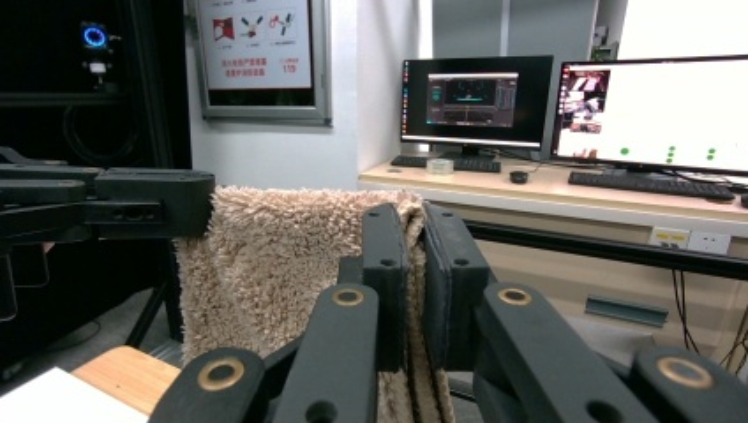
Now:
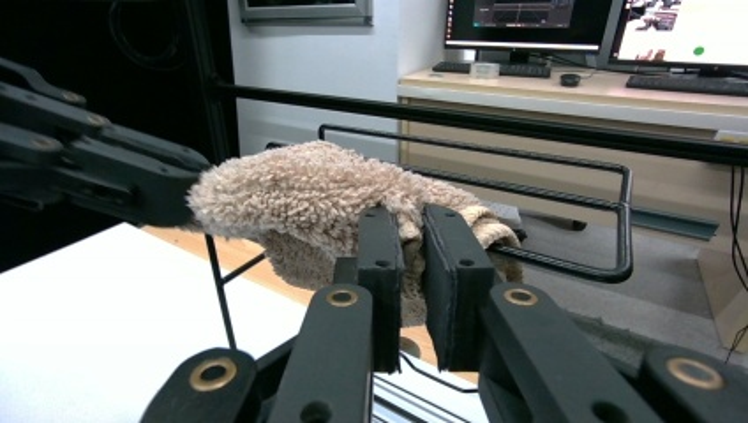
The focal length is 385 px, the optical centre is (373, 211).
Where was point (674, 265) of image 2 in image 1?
[633, 344]
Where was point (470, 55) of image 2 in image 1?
[424, 147]
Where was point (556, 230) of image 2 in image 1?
hidden
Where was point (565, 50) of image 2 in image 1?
[511, 146]
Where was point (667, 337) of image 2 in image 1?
out of view
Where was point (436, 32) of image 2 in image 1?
[392, 129]
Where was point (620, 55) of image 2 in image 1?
[559, 152]
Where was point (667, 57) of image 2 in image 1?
[599, 155]
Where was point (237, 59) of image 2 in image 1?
[196, 154]
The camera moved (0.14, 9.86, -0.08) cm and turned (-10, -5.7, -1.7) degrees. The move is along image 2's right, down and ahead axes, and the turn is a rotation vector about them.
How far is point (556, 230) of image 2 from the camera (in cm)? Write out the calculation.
Match in image 1: hidden, so can't triangulate
Depth by eye ~ 185.2 cm
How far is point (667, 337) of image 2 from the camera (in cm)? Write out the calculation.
Match in image 1: out of view, so can't triangulate
Depth by eye ~ 124.4 cm
